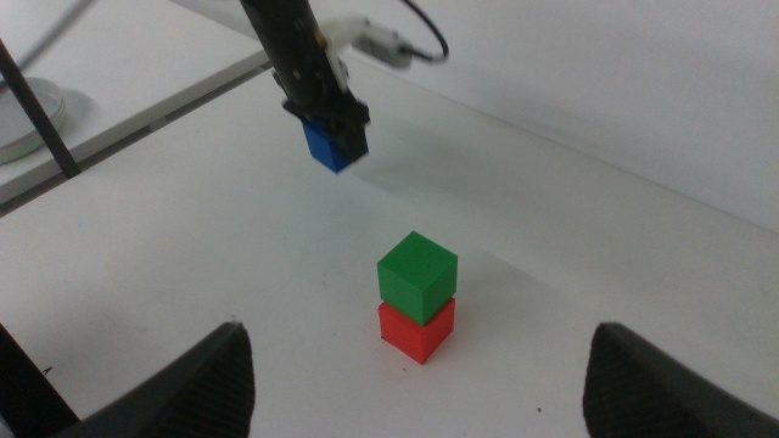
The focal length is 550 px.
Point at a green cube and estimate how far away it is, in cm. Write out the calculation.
Location: (418, 268)
Endpoints: (395, 308), (438, 244)
Apparent size = √((438 - 395)² + (308 - 244)²) = 77 px
Physical size ≈ 6.8 cm
Distance = focal length × physical size / apparent size = 550 × 6.8 / 77 = 48.6 cm
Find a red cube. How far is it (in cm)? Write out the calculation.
Location: (415, 338)
Endpoints: (381, 334), (452, 329)
Apparent size = √((452 - 381)² + (334 - 329)²) = 71 px
Physical size ≈ 6.7 cm
Distance = focal length × physical size / apparent size = 550 × 6.7 / 71 = 51.9 cm
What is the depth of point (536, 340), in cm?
52.1
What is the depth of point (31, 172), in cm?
72.3
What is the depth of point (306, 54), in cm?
51.4
